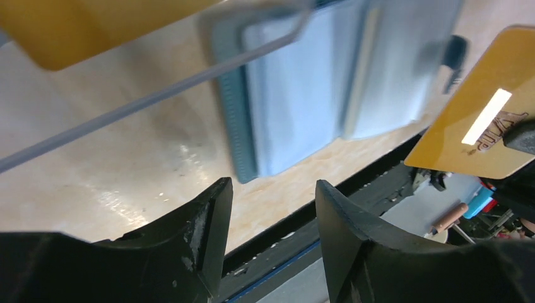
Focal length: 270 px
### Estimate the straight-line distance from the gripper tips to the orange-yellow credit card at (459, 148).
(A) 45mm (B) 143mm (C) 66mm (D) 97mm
D

